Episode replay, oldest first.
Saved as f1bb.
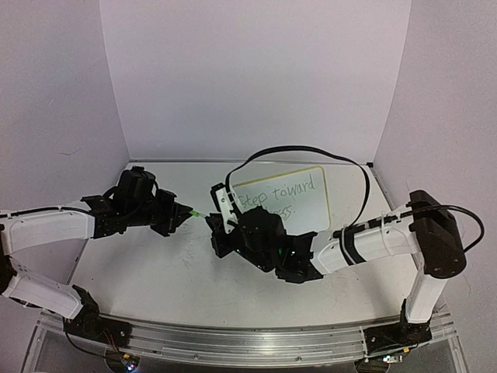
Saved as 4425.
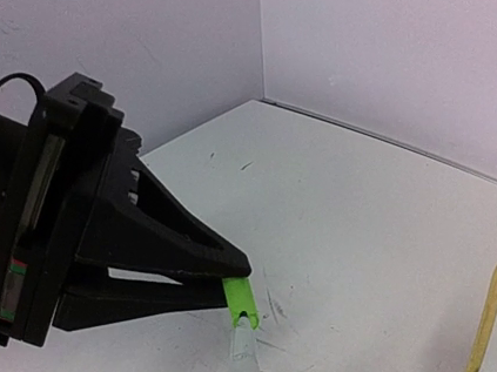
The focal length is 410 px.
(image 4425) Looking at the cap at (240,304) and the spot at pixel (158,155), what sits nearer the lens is the cap at (240,304).
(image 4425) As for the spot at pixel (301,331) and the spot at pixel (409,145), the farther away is the spot at pixel (409,145).
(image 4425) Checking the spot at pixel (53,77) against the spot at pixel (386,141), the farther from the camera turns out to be the spot at pixel (386,141).
